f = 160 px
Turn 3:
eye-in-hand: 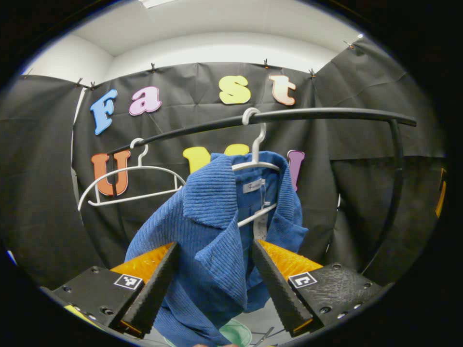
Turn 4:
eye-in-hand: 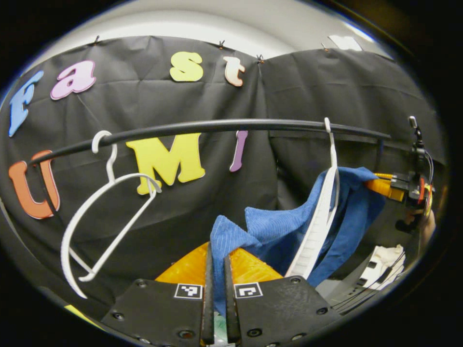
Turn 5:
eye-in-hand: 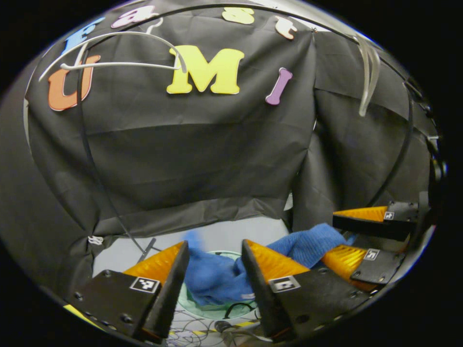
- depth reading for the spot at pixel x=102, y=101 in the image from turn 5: 38.8 centimetres
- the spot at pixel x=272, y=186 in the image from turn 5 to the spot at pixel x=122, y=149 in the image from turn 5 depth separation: 50.3 centimetres
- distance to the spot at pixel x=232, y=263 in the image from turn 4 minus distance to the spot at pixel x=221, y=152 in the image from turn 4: -67.5 centimetres
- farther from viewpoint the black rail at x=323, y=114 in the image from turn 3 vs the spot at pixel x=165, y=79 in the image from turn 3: the spot at pixel x=165, y=79 in the image from turn 3
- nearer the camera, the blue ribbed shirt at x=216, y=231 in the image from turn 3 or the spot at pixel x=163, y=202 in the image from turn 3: the blue ribbed shirt at x=216, y=231 in the image from turn 3
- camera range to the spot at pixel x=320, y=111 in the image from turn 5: 79.6 centimetres
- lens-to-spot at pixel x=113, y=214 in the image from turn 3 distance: 68.7 centimetres
